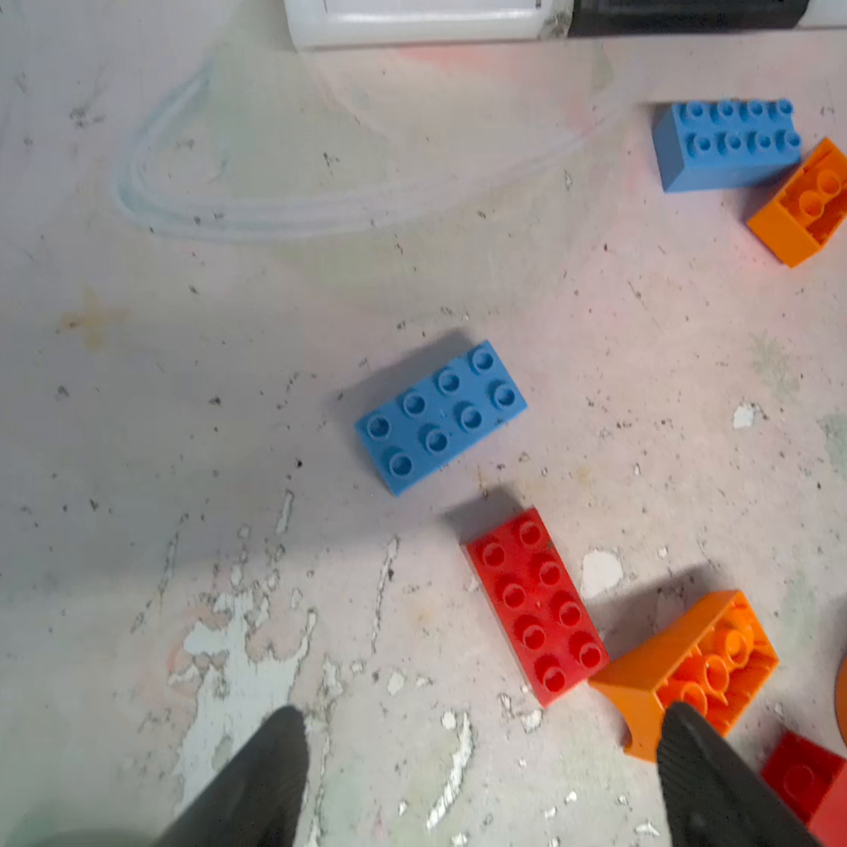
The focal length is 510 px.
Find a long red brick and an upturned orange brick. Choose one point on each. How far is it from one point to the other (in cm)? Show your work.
Long red brick: pixel (535, 606), depth ≈ 19.6 cm
Upturned orange brick: pixel (691, 661), depth ≈ 20.0 cm
Difference in the image plane ≈ 6.5 cm
Depth difference = 20.0 - 19.6 = 0.4 cm
Total distance = √(difference in the image plane² + depth difference²) = √(6.5² + 0.4²) = 6.5 cm
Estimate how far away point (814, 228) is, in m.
0.248
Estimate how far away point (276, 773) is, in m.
0.078
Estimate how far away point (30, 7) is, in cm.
21.9
